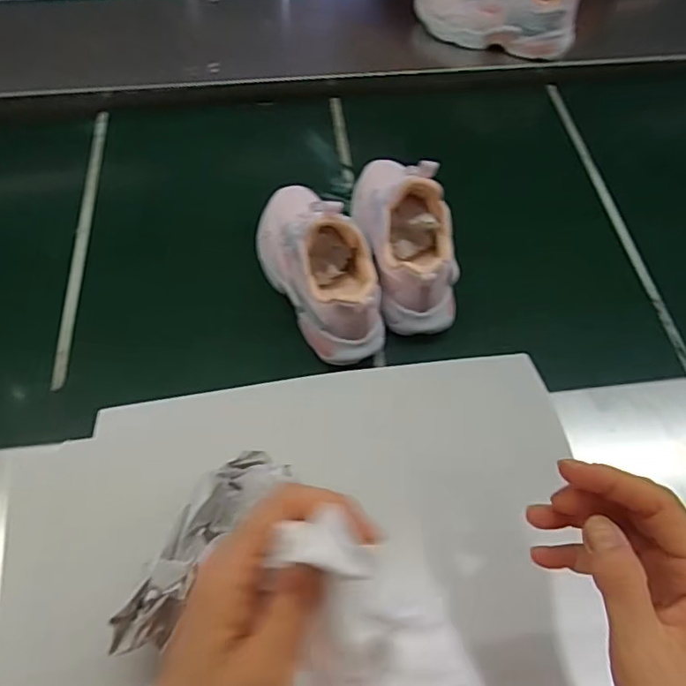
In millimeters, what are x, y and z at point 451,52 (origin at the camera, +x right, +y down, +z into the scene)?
(154, -413, 799)

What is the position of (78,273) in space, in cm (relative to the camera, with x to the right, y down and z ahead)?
(-28.9, -7.6, 61.2)

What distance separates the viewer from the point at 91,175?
68.0 centimetres

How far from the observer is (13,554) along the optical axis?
36.7cm

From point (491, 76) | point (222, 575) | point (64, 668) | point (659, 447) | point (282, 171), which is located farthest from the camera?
point (491, 76)

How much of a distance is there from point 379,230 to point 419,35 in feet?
1.481

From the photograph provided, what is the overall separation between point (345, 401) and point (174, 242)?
34.9 centimetres

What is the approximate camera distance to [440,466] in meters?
0.402

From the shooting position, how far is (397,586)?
374 mm

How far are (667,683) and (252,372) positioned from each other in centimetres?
52.3

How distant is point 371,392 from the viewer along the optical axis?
0.424 metres

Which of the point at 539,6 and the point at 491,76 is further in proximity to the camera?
the point at 491,76

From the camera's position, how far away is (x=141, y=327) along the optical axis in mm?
645

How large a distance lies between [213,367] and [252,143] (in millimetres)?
285

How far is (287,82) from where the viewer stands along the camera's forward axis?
2.553ft

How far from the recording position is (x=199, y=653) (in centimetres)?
20.7

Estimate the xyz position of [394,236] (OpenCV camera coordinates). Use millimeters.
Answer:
(52, -109, 574)

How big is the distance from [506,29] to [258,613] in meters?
0.799

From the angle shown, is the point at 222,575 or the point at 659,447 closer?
the point at 222,575

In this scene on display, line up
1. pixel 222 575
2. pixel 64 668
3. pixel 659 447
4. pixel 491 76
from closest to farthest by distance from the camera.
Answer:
1. pixel 222 575
2. pixel 64 668
3. pixel 659 447
4. pixel 491 76

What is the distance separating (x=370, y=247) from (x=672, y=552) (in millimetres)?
385

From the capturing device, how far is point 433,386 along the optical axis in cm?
42.3

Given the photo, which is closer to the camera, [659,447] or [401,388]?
[401,388]
